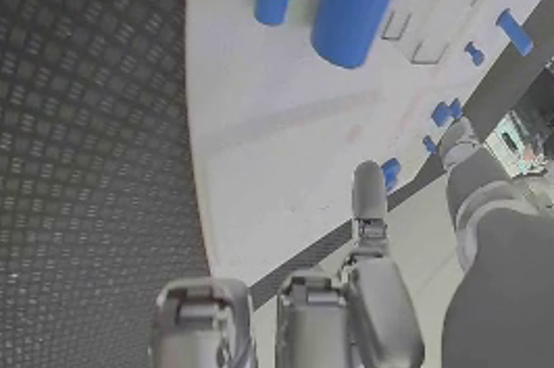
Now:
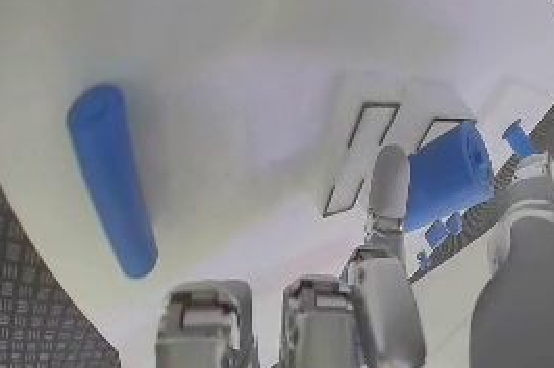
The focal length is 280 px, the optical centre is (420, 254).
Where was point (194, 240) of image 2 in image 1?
[286, 31]
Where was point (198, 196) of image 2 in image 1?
out of view
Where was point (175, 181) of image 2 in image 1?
out of view
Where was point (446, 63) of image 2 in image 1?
out of view
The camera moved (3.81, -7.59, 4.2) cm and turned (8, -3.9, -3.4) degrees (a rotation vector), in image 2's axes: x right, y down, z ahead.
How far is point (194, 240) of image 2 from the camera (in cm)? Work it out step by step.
Match in image 1: (286, 31)
Lens distortion: too large to triangulate
Depth by eye ≈ 9.6 cm
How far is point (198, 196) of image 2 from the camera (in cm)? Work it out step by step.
Match in image 1: out of view, so can't triangulate
Depth by eye ≈ 8.3 cm
